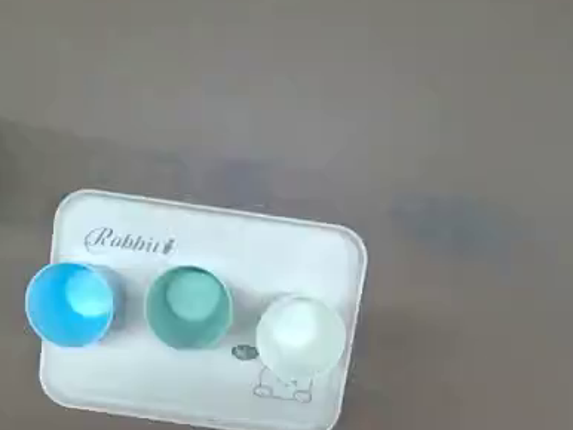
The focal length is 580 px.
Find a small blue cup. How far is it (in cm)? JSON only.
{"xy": [71, 301], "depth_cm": 54.0}
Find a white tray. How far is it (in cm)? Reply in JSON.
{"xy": [266, 257], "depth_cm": 57.0}
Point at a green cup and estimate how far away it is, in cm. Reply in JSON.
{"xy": [187, 301], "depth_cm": 55.3}
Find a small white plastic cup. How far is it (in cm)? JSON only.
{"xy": [300, 332], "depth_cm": 58.0}
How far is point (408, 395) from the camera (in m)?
0.59
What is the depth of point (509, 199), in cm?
56.2
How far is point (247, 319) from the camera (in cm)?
58.0
